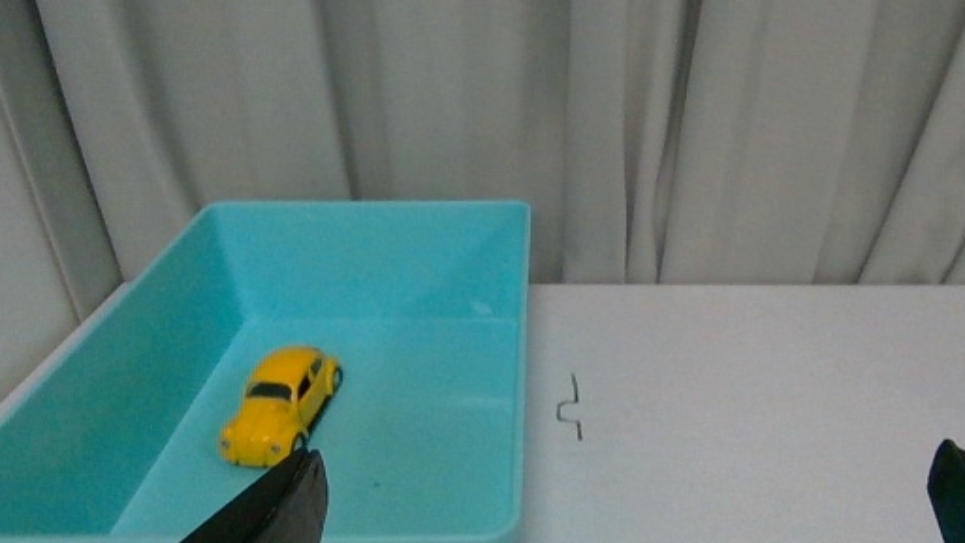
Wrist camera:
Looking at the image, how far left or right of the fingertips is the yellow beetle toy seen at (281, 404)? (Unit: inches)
6.6 in left.

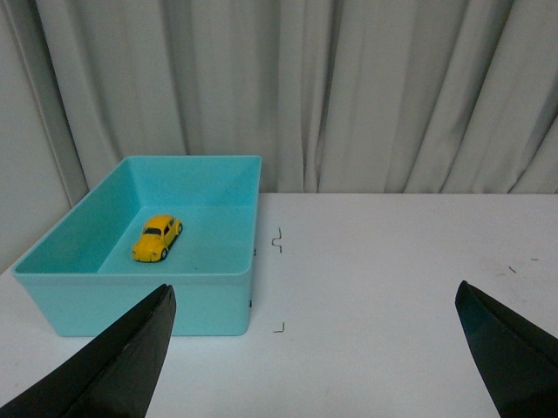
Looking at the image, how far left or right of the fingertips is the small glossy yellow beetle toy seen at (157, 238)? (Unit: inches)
7.1 in left.

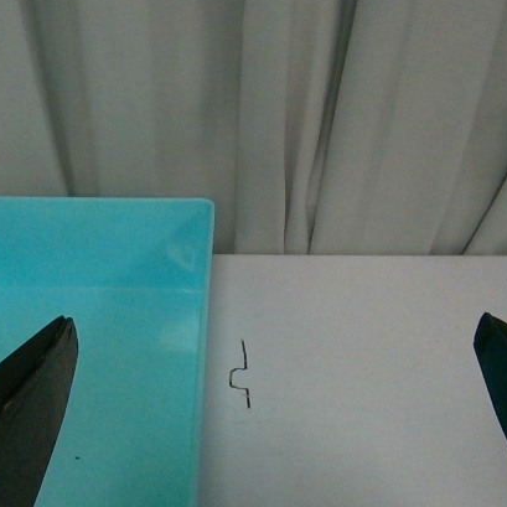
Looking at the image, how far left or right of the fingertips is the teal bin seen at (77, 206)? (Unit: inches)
5.6 in left.

